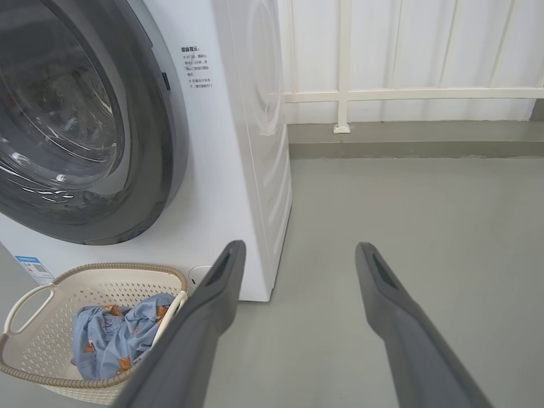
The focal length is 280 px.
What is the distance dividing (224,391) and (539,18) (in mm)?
1450

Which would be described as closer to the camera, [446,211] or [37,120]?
[37,120]

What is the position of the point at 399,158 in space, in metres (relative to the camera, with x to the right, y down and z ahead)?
(0.514, -0.181, 1.097)

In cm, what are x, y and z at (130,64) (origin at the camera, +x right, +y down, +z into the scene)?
(-15.2, -15.0, 30.9)

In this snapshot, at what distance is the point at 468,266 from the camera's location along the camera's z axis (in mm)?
607

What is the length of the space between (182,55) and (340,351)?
0.520m

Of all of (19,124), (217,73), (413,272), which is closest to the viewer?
(217,73)

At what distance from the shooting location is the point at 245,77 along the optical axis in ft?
1.308

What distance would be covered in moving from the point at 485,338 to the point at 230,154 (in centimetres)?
54.3

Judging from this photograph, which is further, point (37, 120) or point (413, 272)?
point (413, 272)

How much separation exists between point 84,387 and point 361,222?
2.237 feet

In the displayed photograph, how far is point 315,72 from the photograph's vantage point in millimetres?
1120

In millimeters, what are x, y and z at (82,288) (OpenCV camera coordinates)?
(-382, 172, 585)

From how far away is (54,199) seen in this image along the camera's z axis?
474 millimetres

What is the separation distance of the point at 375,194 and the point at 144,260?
2.287 ft

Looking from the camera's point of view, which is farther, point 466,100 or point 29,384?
point 466,100

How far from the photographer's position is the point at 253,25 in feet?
1.354

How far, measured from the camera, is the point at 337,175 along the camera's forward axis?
1.037 m

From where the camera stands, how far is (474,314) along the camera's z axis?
0.510m

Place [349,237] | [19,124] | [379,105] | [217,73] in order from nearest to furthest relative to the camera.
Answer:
[217,73]
[19,124]
[349,237]
[379,105]

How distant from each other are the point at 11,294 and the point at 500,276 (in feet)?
3.821

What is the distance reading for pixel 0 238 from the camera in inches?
24.10

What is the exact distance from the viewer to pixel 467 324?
1.625 ft
